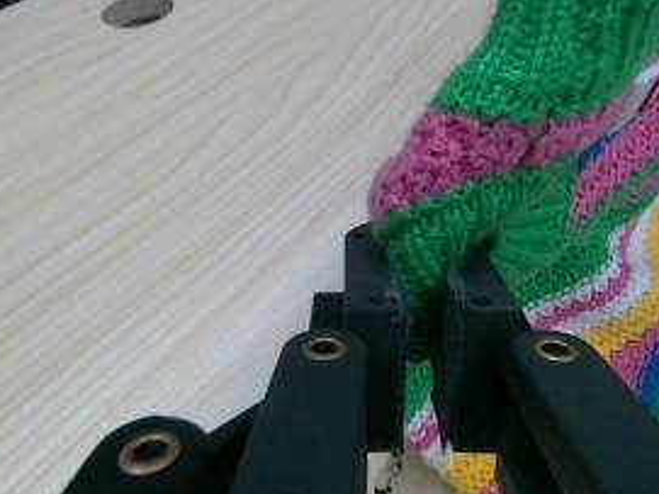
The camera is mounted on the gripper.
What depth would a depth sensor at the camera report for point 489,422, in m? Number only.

0.080

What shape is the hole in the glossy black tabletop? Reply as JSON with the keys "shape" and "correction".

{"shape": "round", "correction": "The tabletop is not glossy black; it is pale with a wood grain."}

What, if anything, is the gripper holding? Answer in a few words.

a colorful striped knitted item

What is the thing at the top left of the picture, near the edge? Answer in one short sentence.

It is a round hole in the surface.

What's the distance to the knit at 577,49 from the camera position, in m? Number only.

0.078

